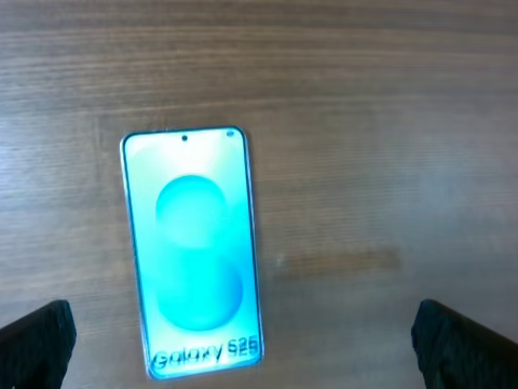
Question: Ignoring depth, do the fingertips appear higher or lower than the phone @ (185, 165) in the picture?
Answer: lower

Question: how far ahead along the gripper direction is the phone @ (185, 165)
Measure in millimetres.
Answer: 117mm

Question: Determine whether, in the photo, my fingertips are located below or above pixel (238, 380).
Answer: above

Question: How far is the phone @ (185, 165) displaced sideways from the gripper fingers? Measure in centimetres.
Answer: left: 3.5cm

